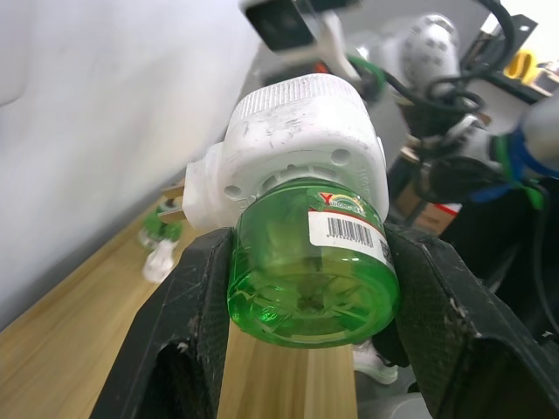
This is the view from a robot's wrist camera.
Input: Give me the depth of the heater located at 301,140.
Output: about 3.6 inches
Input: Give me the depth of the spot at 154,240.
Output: about 14.1 inches
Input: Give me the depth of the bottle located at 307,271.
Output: about 2.9 inches
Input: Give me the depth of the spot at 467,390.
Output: about 2.4 inches
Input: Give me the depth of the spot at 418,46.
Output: about 10.9 inches
